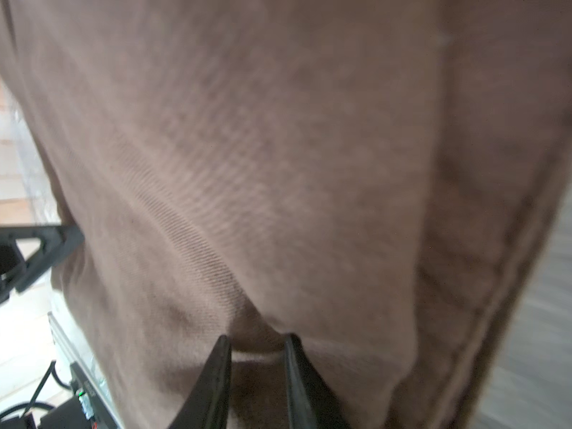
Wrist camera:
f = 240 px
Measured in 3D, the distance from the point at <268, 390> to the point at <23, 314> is 0.741 meters.
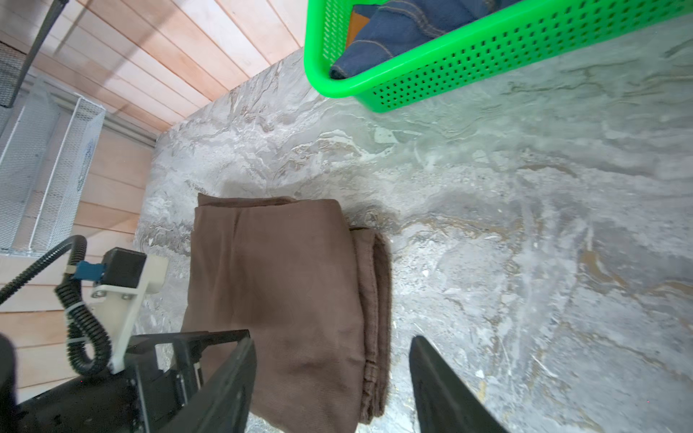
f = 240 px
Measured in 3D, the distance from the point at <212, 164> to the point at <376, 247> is 0.404 meters.
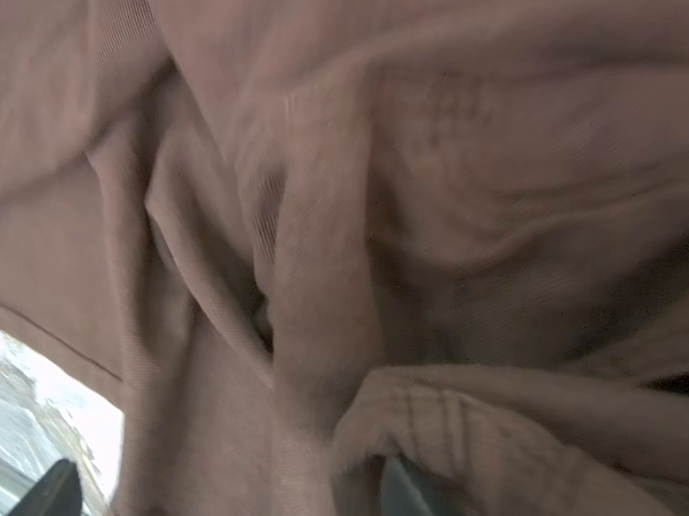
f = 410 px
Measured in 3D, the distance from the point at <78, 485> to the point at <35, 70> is 0.245 meters.
